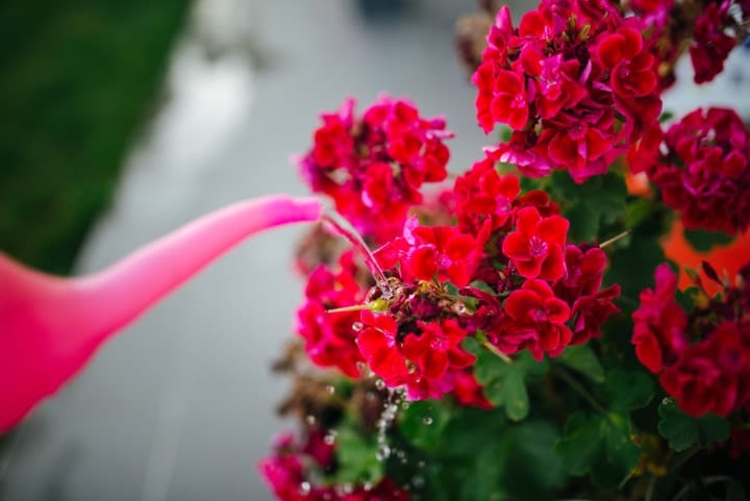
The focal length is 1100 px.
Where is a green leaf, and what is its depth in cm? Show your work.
Position in the image: (598, 448)
Endpoints: (565, 430), (634, 467)
Span in pixels = sqrt((634 - 565)^2 + (467 - 430)^2) = 78 px
Actual span: about 3.5 cm
Depth = focal length * actual span / span in pixels = 1100 * 3.5 / 78 = 49.4 cm
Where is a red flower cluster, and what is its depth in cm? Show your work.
Position in the image: (476, 268)
Endpoints: (364, 353), (599, 249)
Span in pixels = sqrt((599 - 364)^2 + (353 - 249)^2) = 257 px
Actual span: about 9.9 cm
Depth = focal length * actual span / span in pixels = 1100 * 9.9 / 257 = 42.4 cm
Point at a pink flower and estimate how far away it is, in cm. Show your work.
Position in the image: (376, 163)
Endpoints: (316, 192), (445, 128)
Span in pixels = sqrt((445 - 316)^2 + (192 - 128)^2) = 144 px
Actual span: about 6.6 cm
Depth = focal length * actual span / span in pixels = 1100 * 6.6 / 144 = 50.4 cm
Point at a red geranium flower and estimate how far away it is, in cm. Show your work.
Position in the image: (535, 321)
Endpoints: (529, 280), (542, 357)
Span in pixels = sqrt((542 - 529)^2 + (357 - 280)^2) = 78 px
Actual span: about 3.0 cm
Depth = focal length * actual span / span in pixels = 1100 * 3.0 / 78 = 42.3 cm
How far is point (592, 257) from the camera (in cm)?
42.2
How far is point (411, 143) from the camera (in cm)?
48.8
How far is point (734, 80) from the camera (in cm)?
70.8
